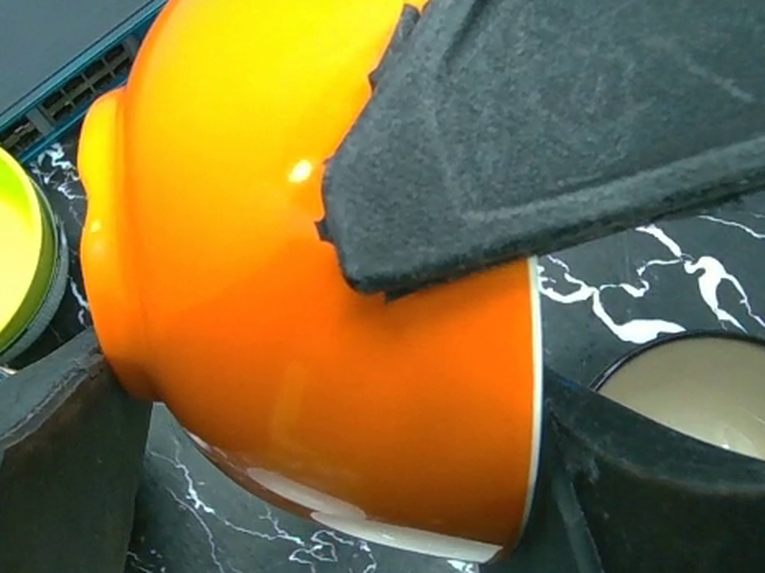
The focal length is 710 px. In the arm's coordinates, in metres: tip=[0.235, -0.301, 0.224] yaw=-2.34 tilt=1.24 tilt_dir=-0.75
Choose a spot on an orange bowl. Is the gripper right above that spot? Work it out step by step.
Orange bowl: at (347, 395)
Where the gripper would land: (301, 323)
Gap right in the picture ~ 0.011 m
Gap up in the picture ~ -0.024 m
Picture right, in the arm's axes = (cos(yaw), sin(yaw)) = (cos(-2.34), sin(-2.34)) = (-0.696, -0.718)
Picture up, in the arm's axes = (-sin(yaw), cos(yaw)) = (0.718, -0.696)
Move = gap right * picture right + gap up * picture up = 0.011 * (-0.696, -0.718) + (-0.024) * (0.718, -0.696) = (-0.025, 0.009) m
Goal = tip + move = (0.235, -0.301) + (-0.025, 0.009) = (0.210, -0.292) m
Length of the move = sqrt((-0.025)**2 + 0.009**2) = 0.027 m
Lined up (within 0.02 m)? 0.027 >= 0.02, so no
